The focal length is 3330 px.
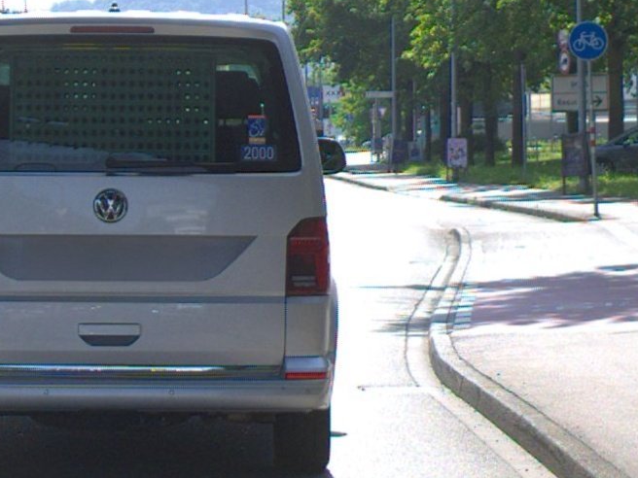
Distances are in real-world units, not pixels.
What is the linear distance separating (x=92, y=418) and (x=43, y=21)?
5.28ft

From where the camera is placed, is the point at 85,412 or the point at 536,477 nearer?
the point at 85,412

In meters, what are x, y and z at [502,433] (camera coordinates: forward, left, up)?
(16.56, -0.91, -0.96)

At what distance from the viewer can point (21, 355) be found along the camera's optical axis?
1274 centimetres

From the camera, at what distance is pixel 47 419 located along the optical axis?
12.7 meters

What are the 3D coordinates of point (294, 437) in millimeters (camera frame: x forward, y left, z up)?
(12924, 95, -764)

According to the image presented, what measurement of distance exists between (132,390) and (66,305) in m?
0.42

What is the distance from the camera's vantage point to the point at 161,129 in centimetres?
1288

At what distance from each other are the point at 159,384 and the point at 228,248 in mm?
580

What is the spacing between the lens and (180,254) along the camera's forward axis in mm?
12776

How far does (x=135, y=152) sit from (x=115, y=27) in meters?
0.48

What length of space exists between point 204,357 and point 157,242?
473 millimetres

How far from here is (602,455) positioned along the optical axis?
1431 centimetres

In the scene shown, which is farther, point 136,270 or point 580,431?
point 580,431

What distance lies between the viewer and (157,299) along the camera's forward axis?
12747 millimetres

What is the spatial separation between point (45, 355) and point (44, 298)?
21 centimetres

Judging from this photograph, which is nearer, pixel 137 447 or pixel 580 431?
pixel 137 447

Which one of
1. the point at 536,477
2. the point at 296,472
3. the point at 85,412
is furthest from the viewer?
the point at 536,477

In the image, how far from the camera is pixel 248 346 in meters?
12.8

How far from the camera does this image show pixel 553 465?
14.8 metres

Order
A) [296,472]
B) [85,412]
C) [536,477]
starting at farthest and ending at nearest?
[536,477] → [296,472] → [85,412]

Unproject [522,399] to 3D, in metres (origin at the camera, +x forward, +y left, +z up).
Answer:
(17.24, -1.05, -0.82)

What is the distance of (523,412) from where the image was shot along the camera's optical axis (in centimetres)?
1652
